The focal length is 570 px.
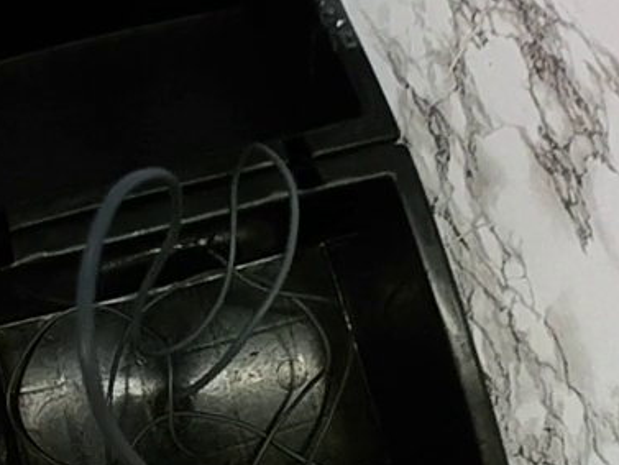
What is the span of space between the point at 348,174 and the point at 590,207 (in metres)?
0.18

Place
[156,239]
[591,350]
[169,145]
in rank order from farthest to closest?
[591,350] > [169,145] > [156,239]

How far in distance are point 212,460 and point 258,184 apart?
115 mm

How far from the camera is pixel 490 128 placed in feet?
0.92

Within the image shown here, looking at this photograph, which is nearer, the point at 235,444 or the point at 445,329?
the point at 445,329

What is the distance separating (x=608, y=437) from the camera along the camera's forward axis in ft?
0.83

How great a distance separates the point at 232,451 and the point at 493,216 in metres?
0.16

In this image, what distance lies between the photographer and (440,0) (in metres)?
0.29

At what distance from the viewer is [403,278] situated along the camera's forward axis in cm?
17.8

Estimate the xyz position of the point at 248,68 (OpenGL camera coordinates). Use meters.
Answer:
(-0.027, 0.075, -0.251)

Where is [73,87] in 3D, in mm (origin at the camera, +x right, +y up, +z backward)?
(-104, 64, -229)

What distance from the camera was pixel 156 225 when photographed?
0.492 feet

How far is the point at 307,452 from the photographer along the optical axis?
0.705 feet

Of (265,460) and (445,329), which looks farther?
(265,460)

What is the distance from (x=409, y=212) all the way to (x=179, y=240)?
6.8 centimetres

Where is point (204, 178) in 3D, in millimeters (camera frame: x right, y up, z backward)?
(-29, 15, -155)

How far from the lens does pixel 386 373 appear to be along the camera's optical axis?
20.8 centimetres

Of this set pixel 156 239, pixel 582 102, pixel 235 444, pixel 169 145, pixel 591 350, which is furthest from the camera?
pixel 582 102

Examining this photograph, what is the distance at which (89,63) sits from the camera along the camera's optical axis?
0.766ft

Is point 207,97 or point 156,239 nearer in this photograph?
point 156,239

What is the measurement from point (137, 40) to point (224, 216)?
132mm

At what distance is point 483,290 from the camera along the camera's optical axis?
10.05 inches

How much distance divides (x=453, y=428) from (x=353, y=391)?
6.6 centimetres
